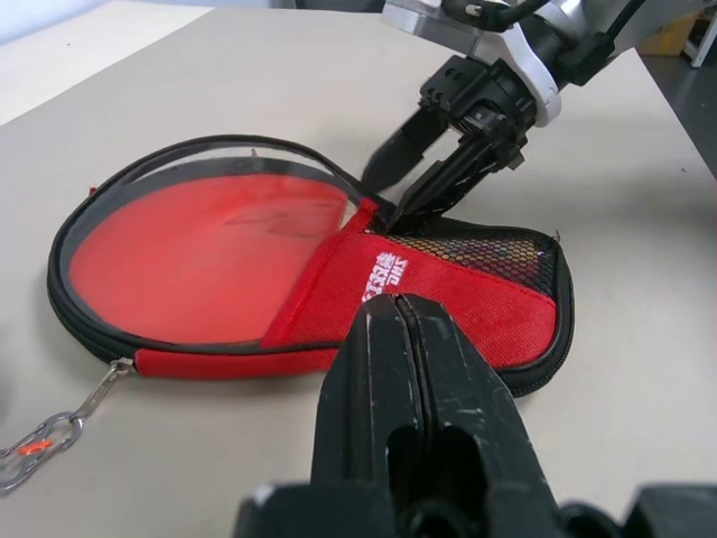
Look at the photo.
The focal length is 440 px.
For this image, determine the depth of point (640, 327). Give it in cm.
21.5cm
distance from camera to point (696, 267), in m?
0.244m
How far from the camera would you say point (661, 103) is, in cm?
39.0cm
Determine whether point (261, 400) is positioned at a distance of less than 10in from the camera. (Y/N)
Y
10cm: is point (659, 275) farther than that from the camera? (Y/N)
Y
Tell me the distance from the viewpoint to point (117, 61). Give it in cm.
49.8cm
